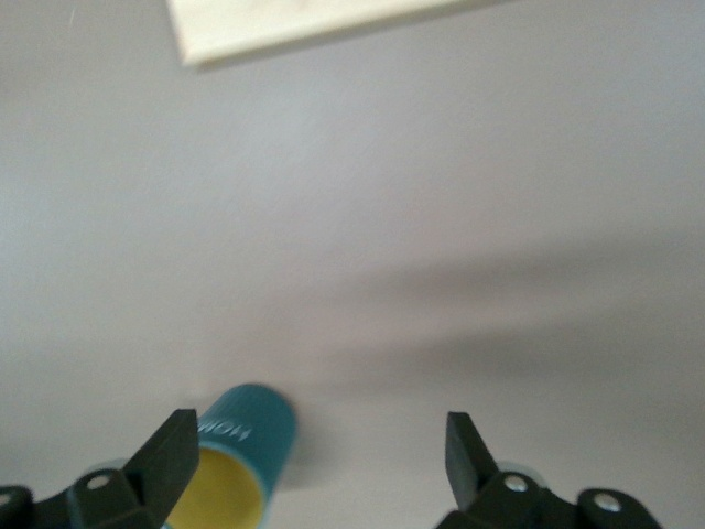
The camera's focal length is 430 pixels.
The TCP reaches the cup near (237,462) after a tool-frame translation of 0.06 meters to the left, 0.07 meters down and 0.08 meters forward.
